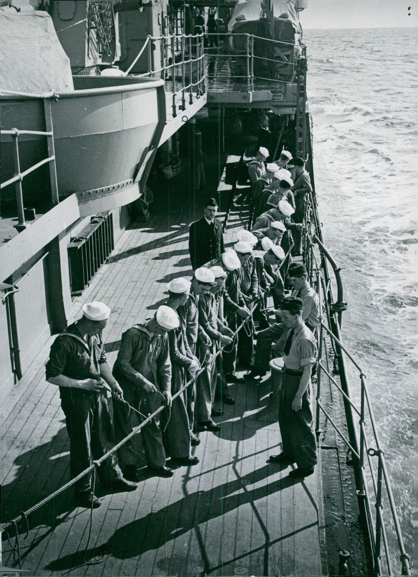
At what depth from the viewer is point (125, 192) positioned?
314 inches

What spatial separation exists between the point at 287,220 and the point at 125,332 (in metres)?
5.56

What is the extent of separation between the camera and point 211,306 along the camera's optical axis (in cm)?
672

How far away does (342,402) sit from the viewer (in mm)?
8820

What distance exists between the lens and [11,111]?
6.18 meters

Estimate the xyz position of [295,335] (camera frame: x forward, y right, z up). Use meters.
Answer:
(5.93, 0.77, -0.42)

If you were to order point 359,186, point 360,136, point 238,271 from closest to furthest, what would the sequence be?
point 238,271, point 359,186, point 360,136

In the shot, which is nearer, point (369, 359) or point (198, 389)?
point (198, 389)

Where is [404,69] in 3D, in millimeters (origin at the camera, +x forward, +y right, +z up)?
(68562, 20240, 22591)

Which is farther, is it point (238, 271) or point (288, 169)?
point (288, 169)

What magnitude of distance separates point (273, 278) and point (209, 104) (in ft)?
23.2

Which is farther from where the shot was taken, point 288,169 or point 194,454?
point 288,169

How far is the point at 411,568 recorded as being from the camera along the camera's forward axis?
15.2 ft

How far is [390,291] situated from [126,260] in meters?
11.8

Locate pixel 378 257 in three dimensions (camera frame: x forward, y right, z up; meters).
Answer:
(23.78, 6.08, 1.12)

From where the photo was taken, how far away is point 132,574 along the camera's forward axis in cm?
475

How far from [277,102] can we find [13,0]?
765 centimetres

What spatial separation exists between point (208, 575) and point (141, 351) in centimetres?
181

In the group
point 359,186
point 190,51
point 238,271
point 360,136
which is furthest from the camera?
point 360,136

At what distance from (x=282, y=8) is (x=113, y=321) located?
1698 cm

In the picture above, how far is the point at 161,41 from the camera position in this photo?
17.0 m

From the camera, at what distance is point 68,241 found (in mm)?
9258

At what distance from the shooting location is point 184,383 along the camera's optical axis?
6.13m
